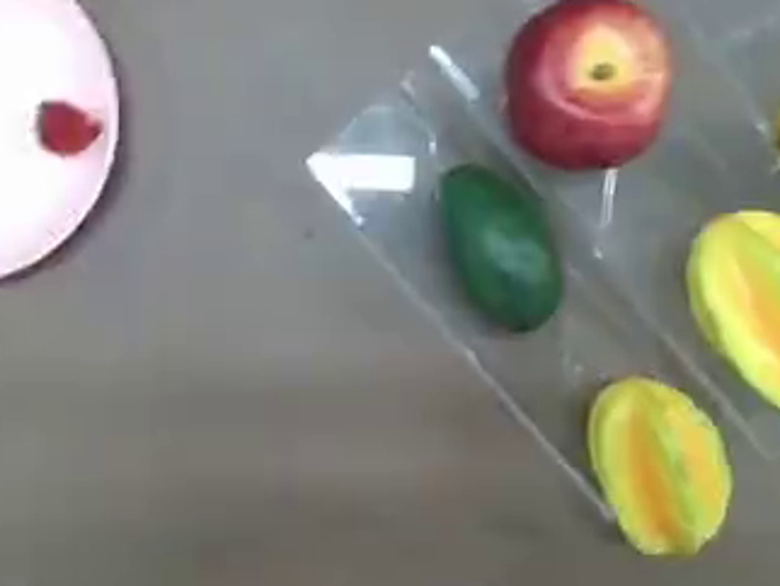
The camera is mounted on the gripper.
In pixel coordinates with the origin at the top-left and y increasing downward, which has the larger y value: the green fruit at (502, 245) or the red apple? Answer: the green fruit
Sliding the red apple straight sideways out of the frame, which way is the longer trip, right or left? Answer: left
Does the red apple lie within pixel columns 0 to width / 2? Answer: no
